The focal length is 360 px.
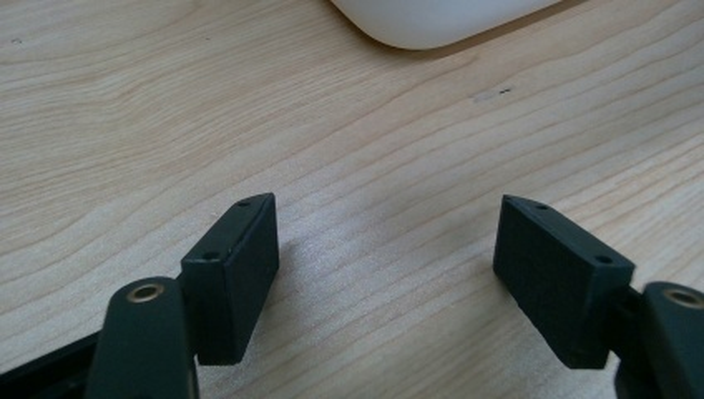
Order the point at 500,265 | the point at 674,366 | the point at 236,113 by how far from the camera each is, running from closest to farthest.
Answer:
the point at 674,366 < the point at 500,265 < the point at 236,113

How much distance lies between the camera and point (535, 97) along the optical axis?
0.142 metres

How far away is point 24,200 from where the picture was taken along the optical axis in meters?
0.118

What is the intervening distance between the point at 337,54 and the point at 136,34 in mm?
90

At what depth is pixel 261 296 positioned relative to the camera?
8.2 centimetres

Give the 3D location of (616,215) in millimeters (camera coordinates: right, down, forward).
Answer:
(86, 5, 116)

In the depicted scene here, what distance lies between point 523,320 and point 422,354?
31 mm

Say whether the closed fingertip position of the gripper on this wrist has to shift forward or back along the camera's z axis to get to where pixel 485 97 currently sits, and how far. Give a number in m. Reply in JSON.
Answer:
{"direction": "forward", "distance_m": 0.028}

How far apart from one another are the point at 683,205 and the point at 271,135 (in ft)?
0.465

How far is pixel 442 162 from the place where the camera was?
4.99 inches

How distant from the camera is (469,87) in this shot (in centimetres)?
14.5

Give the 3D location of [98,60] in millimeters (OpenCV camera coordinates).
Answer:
(-106, -58, 150)

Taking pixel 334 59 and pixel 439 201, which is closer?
pixel 439 201

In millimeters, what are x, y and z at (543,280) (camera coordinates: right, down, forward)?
(39, 16, 72)

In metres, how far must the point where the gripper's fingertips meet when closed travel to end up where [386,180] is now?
0.017

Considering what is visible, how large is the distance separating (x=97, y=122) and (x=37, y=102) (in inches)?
1.09

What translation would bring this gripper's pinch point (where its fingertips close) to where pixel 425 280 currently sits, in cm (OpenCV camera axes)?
(1.2, 1.6, -0.7)

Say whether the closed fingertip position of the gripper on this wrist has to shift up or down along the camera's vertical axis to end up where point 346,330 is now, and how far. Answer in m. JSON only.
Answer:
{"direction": "down", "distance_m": 0.028}

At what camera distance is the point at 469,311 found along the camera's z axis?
0.102m

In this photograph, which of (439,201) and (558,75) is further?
(558,75)

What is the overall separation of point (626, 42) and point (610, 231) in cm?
10.0

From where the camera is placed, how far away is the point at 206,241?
70mm

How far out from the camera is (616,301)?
0.200 ft

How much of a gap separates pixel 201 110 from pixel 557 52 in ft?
0.493

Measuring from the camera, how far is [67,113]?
13.5cm

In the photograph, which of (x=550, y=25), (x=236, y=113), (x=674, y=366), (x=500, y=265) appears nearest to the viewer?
(x=674, y=366)

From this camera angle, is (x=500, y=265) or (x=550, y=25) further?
(x=550, y=25)
